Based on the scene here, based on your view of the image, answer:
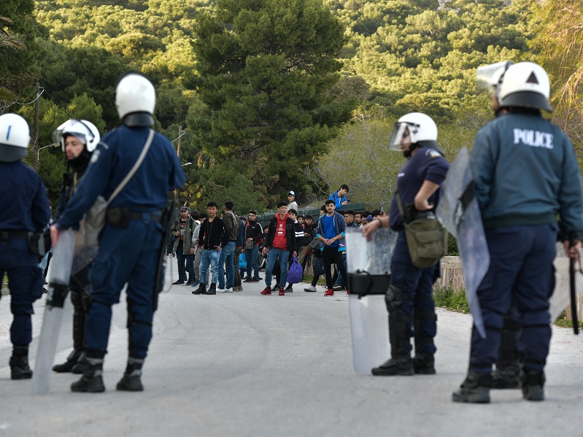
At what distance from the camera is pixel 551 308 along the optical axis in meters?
6.46

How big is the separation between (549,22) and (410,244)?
14816mm

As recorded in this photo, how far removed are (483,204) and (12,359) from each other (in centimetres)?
363

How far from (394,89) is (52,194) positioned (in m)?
22.4

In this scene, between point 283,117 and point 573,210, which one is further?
point 283,117

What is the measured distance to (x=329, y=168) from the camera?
44531 mm

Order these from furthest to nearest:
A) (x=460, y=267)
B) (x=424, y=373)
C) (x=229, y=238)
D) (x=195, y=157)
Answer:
(x=195, y=157), (x=229, y=238), (x=460, y=267), (x=424, y=373)

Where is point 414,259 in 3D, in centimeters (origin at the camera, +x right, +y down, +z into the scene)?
(89, 30, 697)

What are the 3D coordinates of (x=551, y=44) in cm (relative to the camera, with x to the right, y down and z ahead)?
(513, -343, 1897)

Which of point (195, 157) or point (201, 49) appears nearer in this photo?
point (201, 49)

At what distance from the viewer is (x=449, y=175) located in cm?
590

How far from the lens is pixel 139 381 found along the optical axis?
20.4ft

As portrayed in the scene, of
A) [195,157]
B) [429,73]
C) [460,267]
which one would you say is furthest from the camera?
[195,157]

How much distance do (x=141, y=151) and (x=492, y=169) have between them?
89.2 inches

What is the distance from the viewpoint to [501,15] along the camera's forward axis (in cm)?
6911

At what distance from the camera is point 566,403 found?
5.74m

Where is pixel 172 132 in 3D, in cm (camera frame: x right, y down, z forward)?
(-864, -626, 6938)

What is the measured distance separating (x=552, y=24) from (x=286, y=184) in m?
34.6

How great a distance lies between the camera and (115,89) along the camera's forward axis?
6.73m

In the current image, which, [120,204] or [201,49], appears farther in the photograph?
[201,49]

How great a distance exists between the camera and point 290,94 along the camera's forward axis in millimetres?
49911

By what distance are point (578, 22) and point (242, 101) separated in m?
33.3

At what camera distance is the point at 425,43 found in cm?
7078
